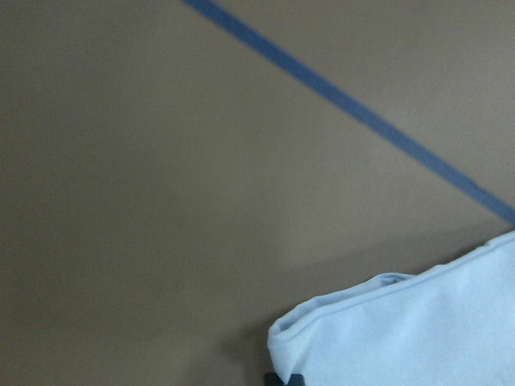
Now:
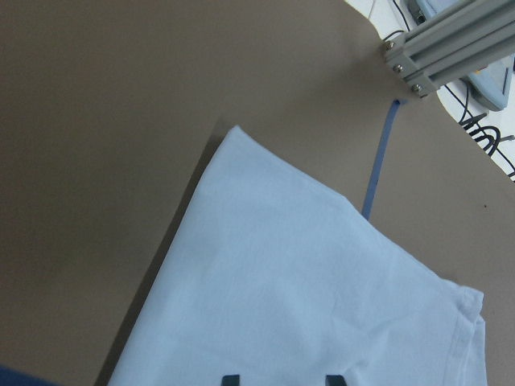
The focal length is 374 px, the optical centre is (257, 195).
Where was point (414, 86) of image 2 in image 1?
out of view
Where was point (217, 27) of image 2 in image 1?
out of view
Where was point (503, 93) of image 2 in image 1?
out of view
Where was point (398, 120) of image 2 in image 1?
out of view
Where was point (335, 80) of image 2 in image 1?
out of view
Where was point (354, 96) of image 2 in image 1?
out of view
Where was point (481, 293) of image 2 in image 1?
out of view
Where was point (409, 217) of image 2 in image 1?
out of view
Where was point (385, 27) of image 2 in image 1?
out of view
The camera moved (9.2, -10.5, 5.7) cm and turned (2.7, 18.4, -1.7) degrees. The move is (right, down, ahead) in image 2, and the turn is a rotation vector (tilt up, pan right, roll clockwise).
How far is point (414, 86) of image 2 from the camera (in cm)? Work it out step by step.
Match in image 1: out of view, so can't triangulate
Depth by eye ≈ 39.8 cm
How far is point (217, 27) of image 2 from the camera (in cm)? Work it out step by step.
Match in image 1: out of view, so can't triangulate
Depth by eye ≈ 28.1 cm
